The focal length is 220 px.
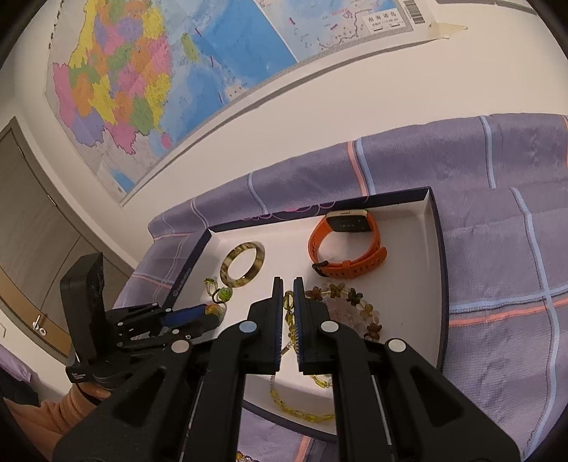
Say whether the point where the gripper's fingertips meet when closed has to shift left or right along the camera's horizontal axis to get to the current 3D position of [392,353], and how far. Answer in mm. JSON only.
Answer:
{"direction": "right", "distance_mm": 36}

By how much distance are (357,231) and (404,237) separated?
0.046m

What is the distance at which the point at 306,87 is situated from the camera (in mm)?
213

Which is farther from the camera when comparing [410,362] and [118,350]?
[118,350]

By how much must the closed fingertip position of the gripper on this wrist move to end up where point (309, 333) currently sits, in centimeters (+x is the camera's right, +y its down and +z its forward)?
(0.8, 0.4, -5.2)

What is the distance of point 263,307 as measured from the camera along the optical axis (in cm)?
9.5

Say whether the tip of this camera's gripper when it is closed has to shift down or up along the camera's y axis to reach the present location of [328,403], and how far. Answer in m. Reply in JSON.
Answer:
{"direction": "down", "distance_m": 0.082}

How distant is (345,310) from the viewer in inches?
5.58

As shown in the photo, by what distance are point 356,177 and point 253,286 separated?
17.6 cm

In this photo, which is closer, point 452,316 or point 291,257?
point 452,316

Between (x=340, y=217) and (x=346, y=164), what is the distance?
8.8 cm

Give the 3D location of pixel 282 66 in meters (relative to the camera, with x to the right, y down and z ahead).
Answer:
(-0.004, -0.185, 0.198)

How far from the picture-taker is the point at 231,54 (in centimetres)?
19.5

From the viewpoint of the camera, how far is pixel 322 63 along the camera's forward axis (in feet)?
0.602

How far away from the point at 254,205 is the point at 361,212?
210mm

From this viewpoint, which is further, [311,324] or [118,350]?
[118,350]

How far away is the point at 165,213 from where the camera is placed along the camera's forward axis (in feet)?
1.708

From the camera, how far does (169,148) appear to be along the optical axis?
0.352 m

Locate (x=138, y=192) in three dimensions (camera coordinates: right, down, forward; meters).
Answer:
(-0.429, -0.106, 0.524)

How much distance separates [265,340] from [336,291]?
9.0 cm

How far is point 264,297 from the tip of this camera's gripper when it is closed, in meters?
0.090

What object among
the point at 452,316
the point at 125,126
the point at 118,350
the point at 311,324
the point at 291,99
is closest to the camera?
the point at 311,324

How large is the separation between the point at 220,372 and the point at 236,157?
0.321 m

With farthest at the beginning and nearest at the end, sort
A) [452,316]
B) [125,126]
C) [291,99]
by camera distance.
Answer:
[125,126] → [291,99] → [452,316]

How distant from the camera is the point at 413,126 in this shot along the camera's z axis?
0.196m

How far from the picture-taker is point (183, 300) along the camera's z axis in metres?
0.266

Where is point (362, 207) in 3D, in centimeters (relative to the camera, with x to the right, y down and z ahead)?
(6.9, -1.9, 18.9)
